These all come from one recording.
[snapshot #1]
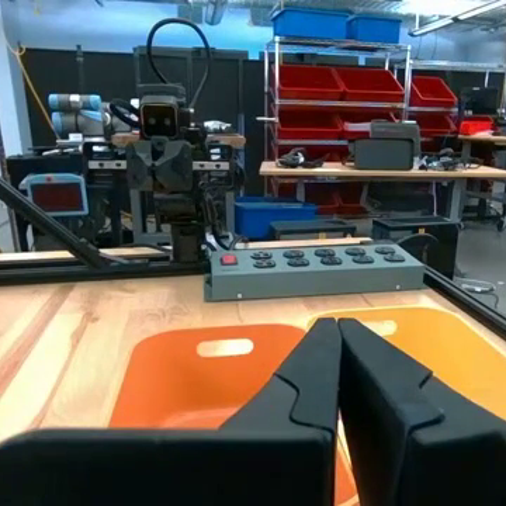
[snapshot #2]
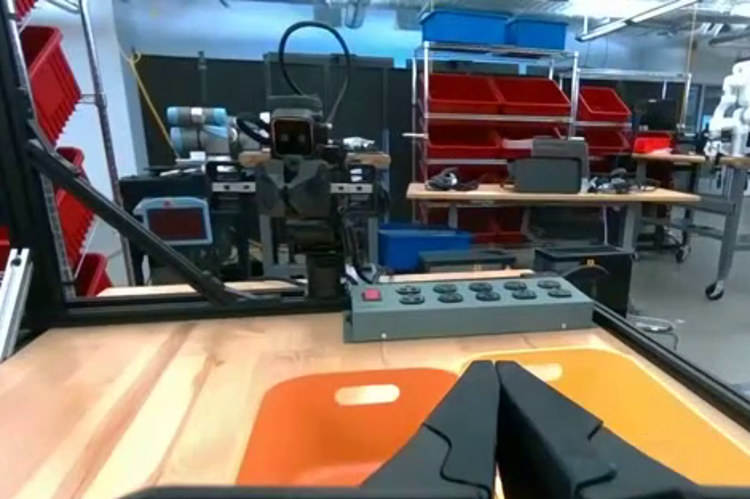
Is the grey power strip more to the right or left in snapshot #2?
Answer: right
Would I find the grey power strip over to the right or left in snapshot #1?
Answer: right
